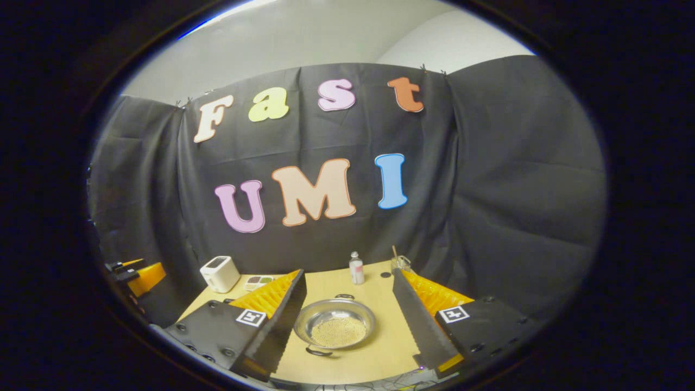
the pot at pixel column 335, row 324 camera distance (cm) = 48
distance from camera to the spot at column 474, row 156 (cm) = 71
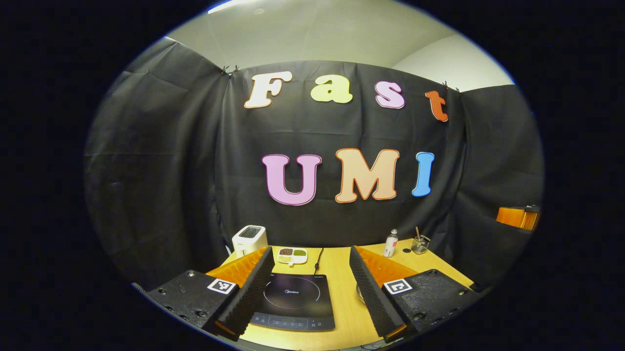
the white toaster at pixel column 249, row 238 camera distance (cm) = 63
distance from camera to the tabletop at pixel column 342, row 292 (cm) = 45
